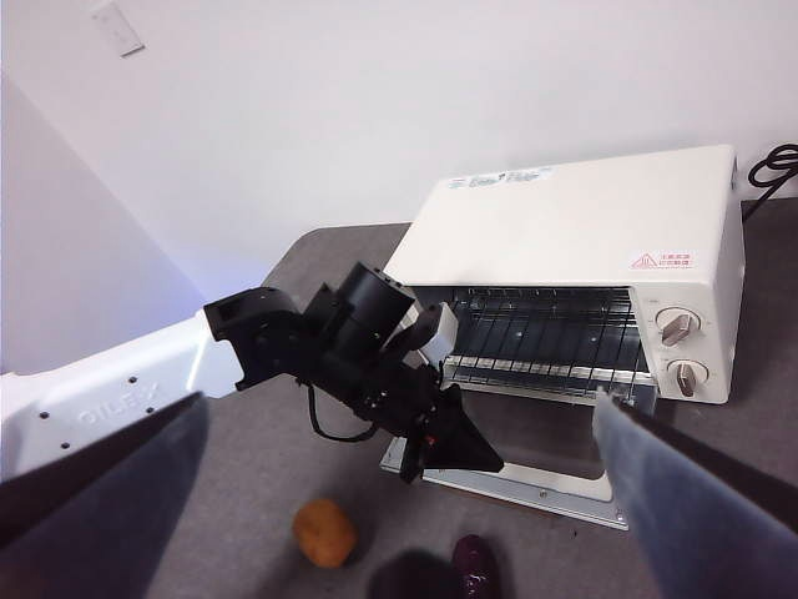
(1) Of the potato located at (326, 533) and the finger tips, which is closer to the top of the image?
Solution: The finger tips.
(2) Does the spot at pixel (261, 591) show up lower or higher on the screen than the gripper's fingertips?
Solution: Lower.
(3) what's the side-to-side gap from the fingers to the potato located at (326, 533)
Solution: Left 1.1 centimetres.
